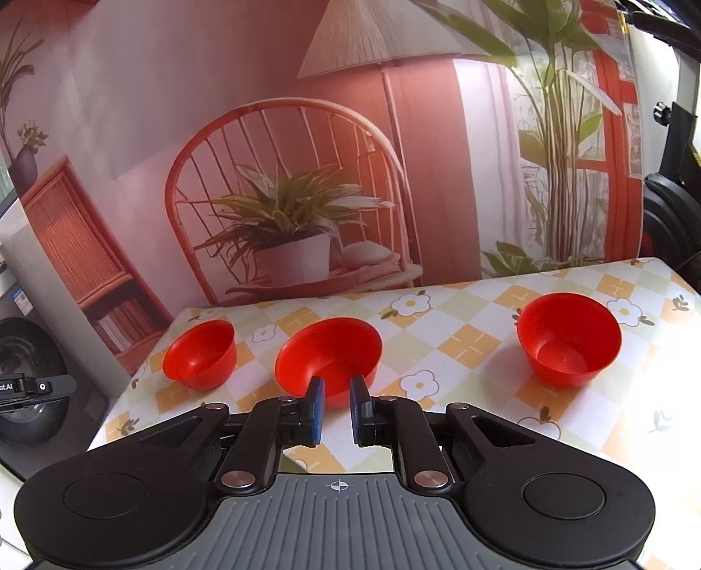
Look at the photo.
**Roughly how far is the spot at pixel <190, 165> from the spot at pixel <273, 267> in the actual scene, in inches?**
Roughly 9.4 inches.

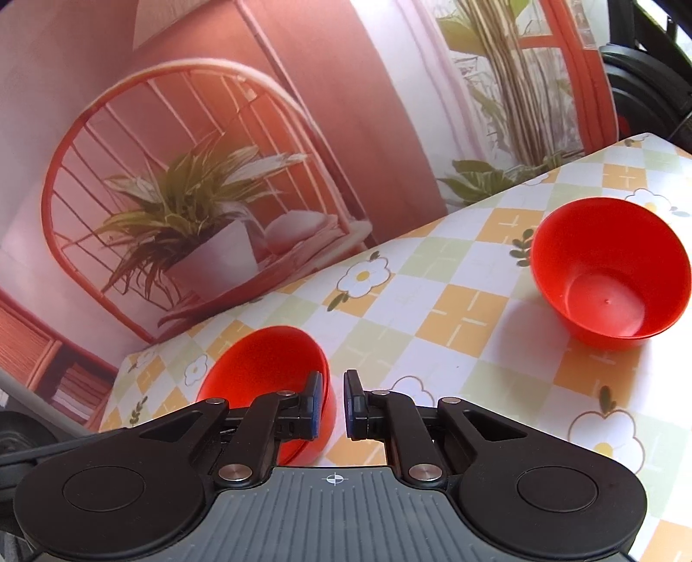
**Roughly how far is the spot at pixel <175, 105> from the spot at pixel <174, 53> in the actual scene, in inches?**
Roughly 2.5 inches.

